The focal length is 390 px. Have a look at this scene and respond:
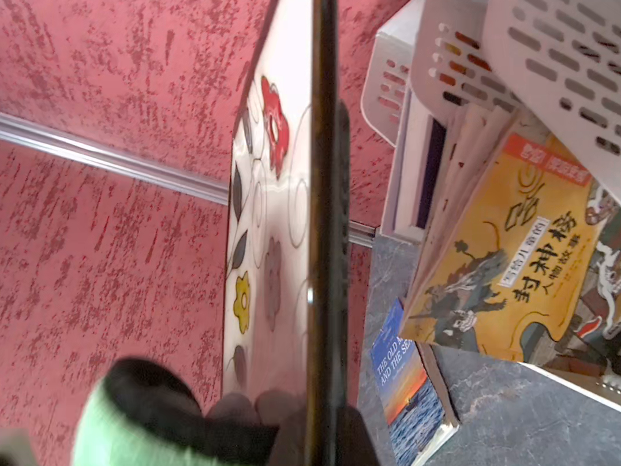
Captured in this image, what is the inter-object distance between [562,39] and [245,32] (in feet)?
0.967

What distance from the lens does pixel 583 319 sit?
33.4cm

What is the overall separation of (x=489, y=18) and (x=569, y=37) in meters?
0.061

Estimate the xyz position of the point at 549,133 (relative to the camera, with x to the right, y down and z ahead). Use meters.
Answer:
(0.152, -0.060, 0.241)

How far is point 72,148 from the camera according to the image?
2.351ft

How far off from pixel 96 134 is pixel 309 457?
0.755 metres

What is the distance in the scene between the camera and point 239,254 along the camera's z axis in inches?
7.81

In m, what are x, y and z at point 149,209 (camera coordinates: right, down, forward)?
(-0.316, -0.046, 0.768)

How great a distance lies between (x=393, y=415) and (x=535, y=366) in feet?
1.158

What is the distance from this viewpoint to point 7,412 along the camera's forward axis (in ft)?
2.072

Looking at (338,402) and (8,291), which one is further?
(8,291)

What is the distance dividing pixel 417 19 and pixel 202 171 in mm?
541

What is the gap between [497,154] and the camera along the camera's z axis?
242 mm

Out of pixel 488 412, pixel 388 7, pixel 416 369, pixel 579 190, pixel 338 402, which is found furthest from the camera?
pixel 416 369

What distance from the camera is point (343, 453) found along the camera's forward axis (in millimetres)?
78

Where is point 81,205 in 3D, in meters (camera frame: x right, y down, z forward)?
(-0.424, -0.050, 0.725)

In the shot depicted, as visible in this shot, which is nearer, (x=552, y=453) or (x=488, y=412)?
(x=552, y=453)

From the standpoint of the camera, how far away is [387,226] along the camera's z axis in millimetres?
323

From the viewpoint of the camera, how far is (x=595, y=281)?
31.9 centimetres

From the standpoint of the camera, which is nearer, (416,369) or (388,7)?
(388,7)

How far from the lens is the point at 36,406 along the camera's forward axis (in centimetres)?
64.6

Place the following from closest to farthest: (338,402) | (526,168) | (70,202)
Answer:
(338,402) < (526,168) < (70,202)

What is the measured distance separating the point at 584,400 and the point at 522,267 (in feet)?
0.642
